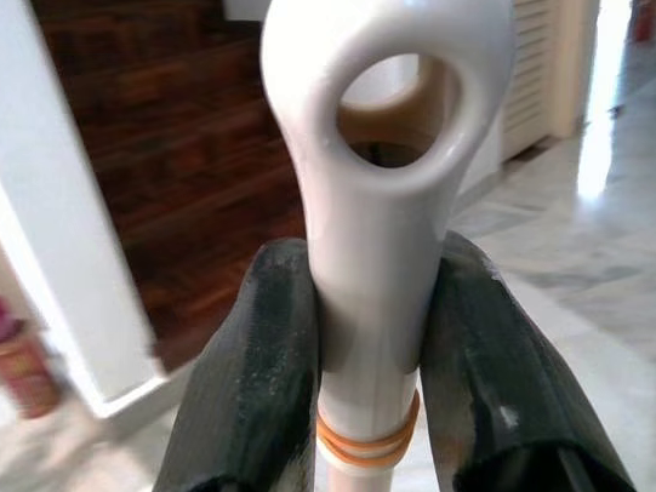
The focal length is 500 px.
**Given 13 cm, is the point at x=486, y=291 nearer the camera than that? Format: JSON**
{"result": true}

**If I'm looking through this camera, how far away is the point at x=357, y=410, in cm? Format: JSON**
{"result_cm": 9.8}

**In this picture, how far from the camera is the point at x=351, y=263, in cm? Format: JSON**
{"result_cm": 7.1}

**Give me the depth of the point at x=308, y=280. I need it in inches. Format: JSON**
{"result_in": 3.0}

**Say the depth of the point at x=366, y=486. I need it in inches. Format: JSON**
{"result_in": 4.7}

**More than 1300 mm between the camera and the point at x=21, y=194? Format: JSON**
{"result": false}

